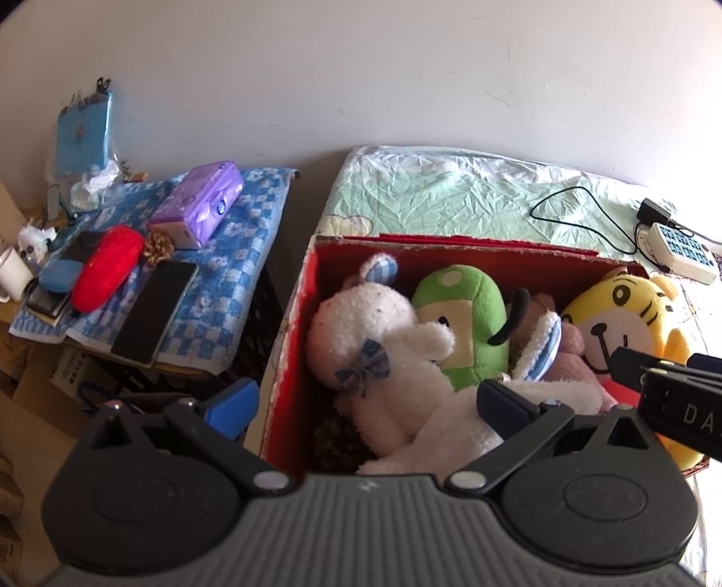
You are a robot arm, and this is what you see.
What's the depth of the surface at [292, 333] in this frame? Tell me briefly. Its depth is about 7.9 inches.
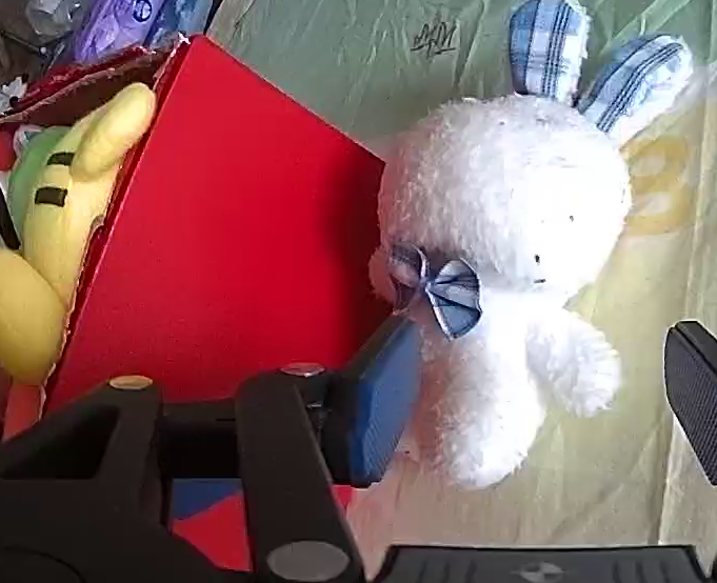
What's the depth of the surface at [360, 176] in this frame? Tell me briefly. Its depth is about 12.2 inches.
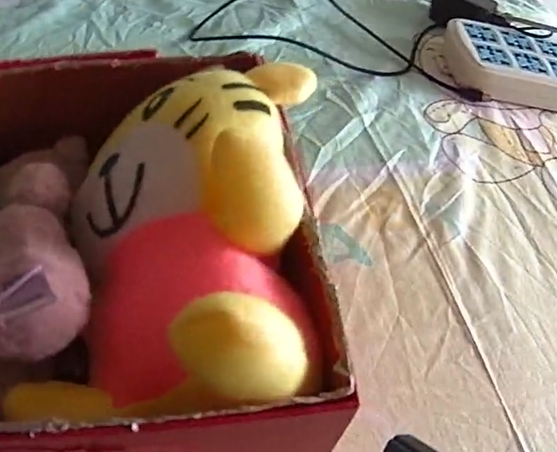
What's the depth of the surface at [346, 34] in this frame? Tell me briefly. Its depth is about 22.8 inches.
